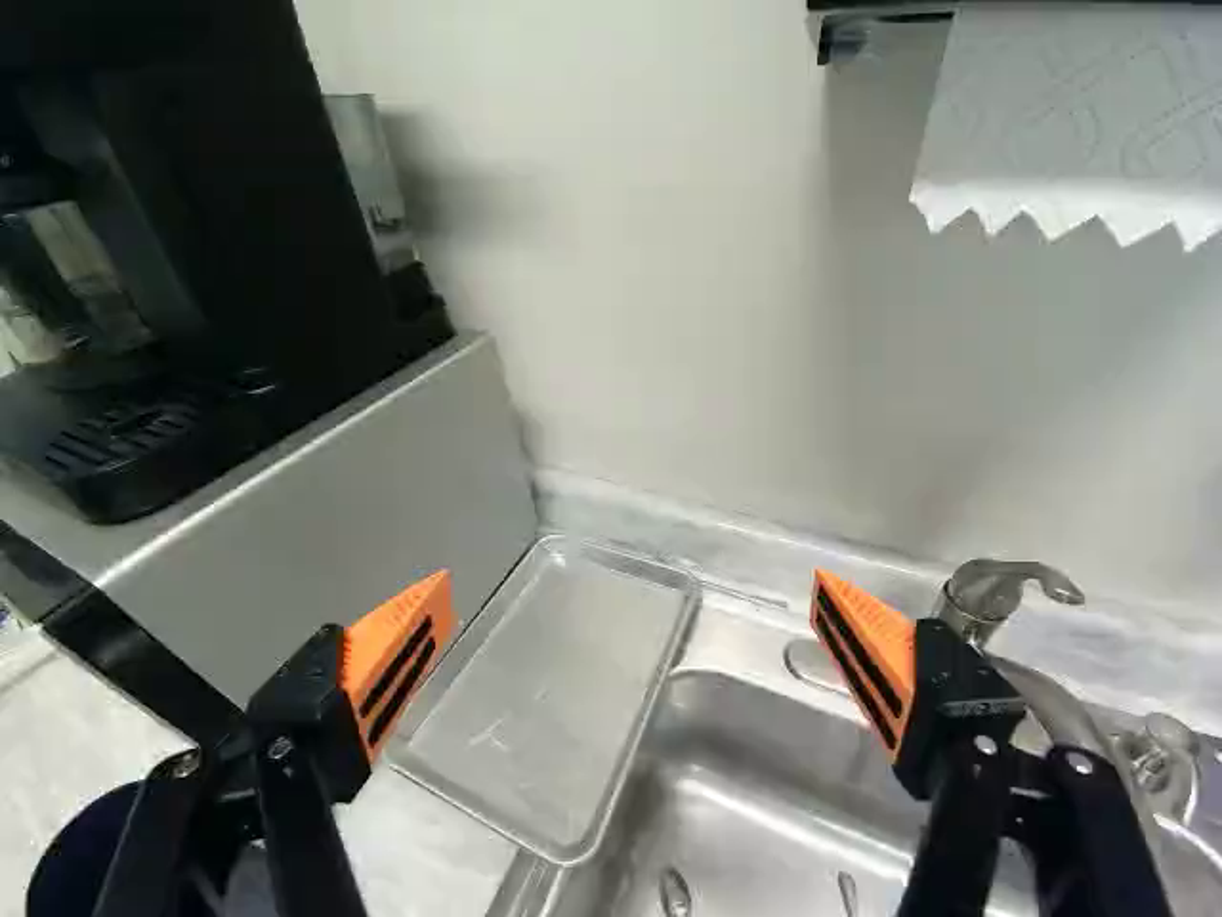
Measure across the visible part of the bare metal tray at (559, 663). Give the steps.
Real size ≈ 32.7 cm
Edge pixels: (481, 820), (616, 550)
Size in the image = √((616 − 481)² + (820 − 550)²) = 302 px
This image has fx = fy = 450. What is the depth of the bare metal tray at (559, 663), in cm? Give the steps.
Distance = focal length × real size / size in the image = 450 × 32.7 / 302 = 48.7 cm
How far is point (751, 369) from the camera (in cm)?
45.4
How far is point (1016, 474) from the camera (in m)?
0.412
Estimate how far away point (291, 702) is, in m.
0.106
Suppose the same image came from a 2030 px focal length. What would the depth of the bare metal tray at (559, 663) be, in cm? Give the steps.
Distance = focal length × real size / size in the image = 2030 × 32.7 / 302 = 219.8 cm
